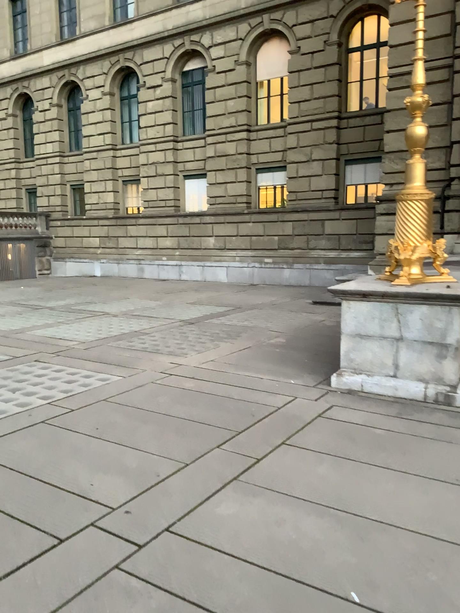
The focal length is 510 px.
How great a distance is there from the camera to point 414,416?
15.3ft

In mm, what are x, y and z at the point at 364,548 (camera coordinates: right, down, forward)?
(727, 1338, 2736)

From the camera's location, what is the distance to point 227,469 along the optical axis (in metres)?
3.68

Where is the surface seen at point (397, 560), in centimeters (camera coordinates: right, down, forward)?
(87, 135, 263)

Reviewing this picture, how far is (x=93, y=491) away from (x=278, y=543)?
4.29 ft

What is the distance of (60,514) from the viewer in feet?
10.1

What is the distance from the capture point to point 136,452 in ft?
13.0

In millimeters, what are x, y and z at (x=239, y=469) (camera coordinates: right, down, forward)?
(76, 1227, 3680)

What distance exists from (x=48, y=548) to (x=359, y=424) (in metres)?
2.79

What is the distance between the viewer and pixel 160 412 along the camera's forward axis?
4855mm

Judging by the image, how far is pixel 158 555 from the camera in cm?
268

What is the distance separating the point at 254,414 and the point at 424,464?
160 centimetres

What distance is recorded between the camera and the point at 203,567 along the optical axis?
8.46ft

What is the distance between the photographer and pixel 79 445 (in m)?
4.09

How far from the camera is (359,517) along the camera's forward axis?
3.04 metres
